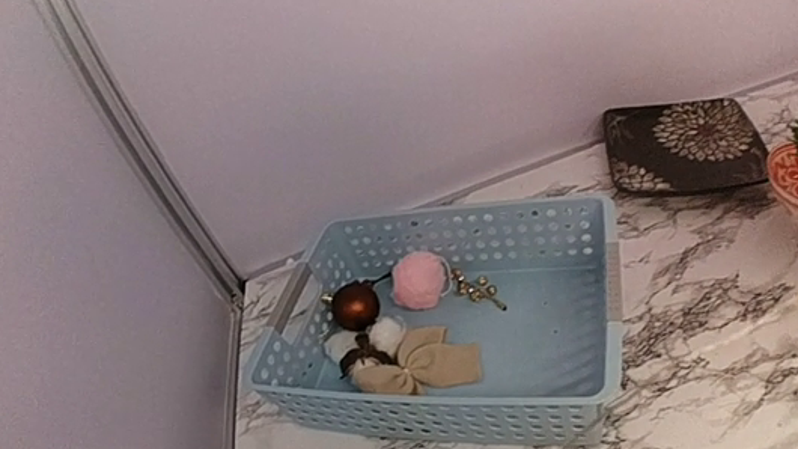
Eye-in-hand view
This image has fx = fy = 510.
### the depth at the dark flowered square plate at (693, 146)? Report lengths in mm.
562 mm

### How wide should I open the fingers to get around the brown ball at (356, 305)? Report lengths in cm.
4.6 cm

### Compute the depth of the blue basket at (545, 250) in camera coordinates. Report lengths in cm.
48.5 cm

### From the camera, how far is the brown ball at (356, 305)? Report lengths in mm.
487 mm

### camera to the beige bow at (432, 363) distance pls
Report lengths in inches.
17.4 in

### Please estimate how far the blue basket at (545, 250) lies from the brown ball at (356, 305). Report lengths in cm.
19.1 cm

